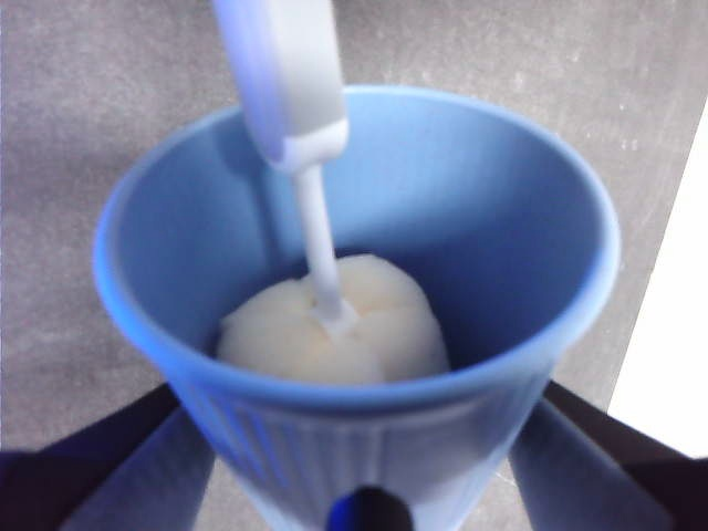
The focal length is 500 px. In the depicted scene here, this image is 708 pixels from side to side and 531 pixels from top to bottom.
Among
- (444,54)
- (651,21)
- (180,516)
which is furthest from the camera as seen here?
(651,21)

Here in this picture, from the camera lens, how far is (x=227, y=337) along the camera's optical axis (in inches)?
4.36

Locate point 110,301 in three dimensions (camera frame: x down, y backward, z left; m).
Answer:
(0.005, -0.068, 0.034)

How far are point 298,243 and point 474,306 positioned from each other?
0.159 ft

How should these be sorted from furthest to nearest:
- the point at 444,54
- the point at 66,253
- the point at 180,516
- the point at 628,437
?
the point at 444,54, the point at 66,253, the point at 628,437, the point at 180,516

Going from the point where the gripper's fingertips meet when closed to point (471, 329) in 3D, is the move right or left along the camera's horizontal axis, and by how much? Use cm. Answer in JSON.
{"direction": "right", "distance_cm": 2.9}

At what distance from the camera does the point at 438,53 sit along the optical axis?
0.835 feet

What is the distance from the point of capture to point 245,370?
0.335 feet

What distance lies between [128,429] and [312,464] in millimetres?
31

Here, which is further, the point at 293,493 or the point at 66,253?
the point at 66,253

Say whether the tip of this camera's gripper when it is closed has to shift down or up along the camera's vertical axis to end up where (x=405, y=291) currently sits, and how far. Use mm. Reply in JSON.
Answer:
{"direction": "up", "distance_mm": 19}

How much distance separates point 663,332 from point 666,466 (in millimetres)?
714

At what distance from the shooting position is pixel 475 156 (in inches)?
4.44

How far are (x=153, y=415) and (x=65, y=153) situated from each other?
0.105m

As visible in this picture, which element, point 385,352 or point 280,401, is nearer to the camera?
point 280,401

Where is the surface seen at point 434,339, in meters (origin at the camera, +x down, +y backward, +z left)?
(0.017, -0.113, -0.016)

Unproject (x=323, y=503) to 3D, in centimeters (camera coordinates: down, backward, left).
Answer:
(3.9, -8.1, 0.6)

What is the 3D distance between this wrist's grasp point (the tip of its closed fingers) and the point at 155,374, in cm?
10.7

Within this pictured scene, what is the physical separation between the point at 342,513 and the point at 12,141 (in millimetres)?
140

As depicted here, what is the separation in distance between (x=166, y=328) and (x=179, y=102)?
0.356ft

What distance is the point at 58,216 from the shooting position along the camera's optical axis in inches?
6.19

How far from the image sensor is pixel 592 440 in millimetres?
75

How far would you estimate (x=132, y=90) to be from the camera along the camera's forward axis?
0.160 m

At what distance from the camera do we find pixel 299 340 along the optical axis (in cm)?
10.4

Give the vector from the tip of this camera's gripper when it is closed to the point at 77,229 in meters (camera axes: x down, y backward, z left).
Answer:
(-0.037, -0.029, 0.092)

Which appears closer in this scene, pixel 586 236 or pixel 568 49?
pixel 586 236

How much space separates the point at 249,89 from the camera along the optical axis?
7.6 cm
